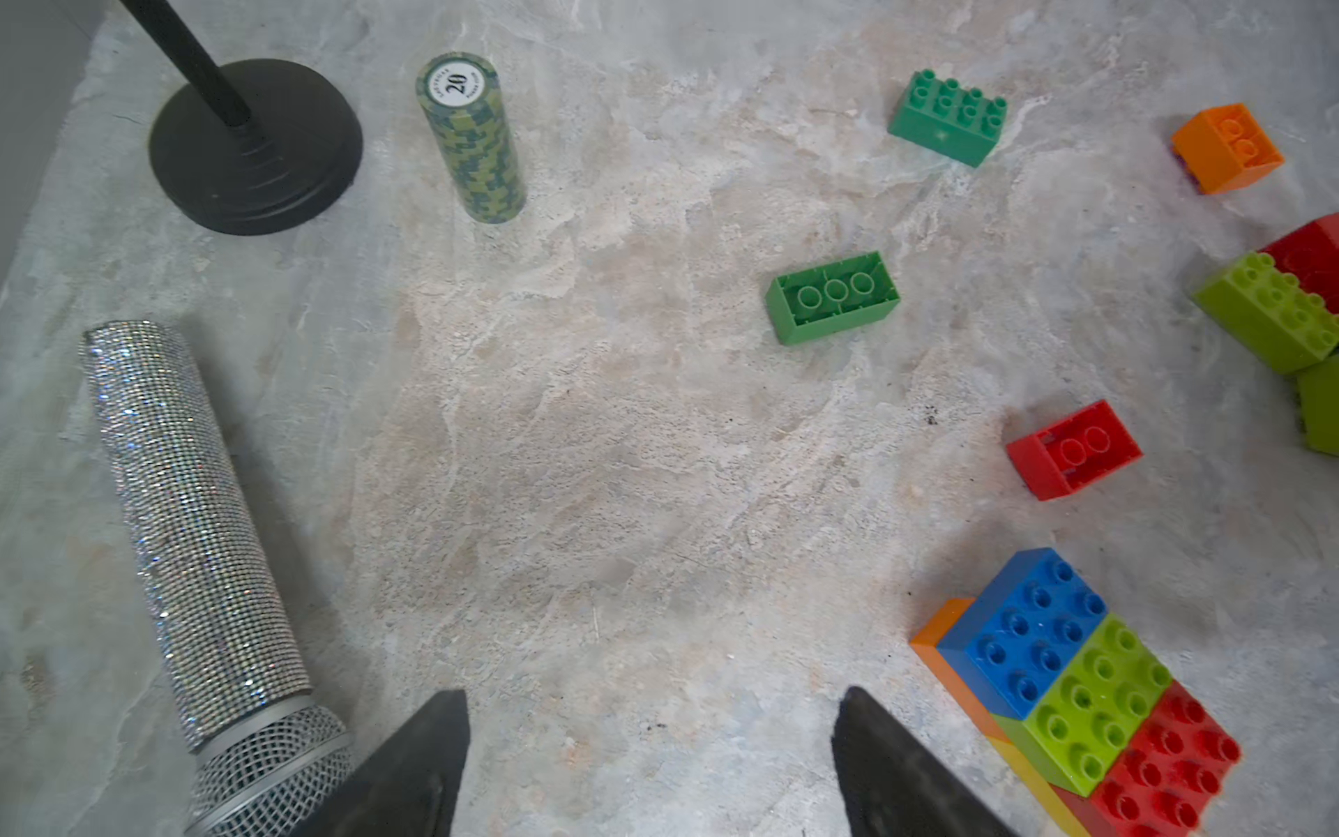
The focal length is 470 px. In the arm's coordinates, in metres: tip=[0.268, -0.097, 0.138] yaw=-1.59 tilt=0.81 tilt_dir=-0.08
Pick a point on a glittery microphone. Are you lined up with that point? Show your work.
Glittery microphone: at (197, 521)
Going straight down, the gripper lands at: (634, 652)
Gap right in the image ≈ -0.181 m
Gap up in the image ≈ 0.051 m
Image right, in the arm's axes = (cos(yaw), sin(yaw)) = (cos(-1.59), sin(-1.59)) = (-0.019, -1.000)
Image up, in the arm's axes = (-sin(yaw), cos(yaw)) = (1.000, -0.019)
Move = gap right × image right + gap up × image up = -0.181 × (-0.019, -1.000) + 0.051 × (1.000, -0.019) = (0.054, 0.180) m
Goal = tip + move = (0.268, -0.097) + (0.054, 0.180) = (0.322, 0.083) m
Length of the move = √(0.054² + 0.180²) = 0.188 m
Lined up (within 0.02 m)? 0.188 ≥ 0.02, so no
